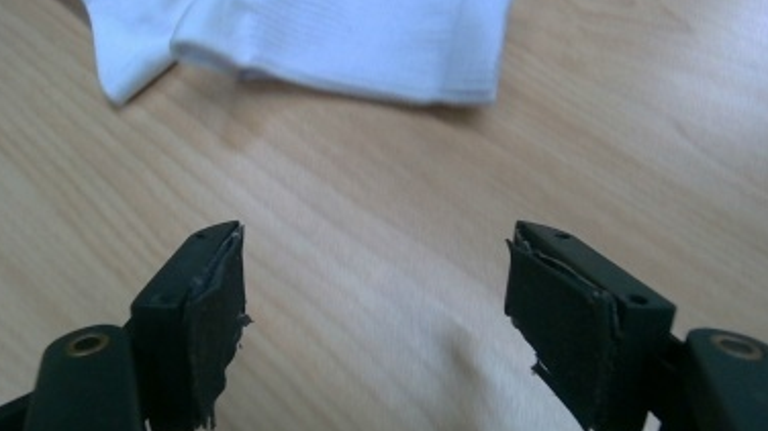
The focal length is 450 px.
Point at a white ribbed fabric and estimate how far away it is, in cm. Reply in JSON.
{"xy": [315, 33], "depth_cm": 18.8}
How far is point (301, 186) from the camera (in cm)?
17.0
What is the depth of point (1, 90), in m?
0.209
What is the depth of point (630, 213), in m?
0.153
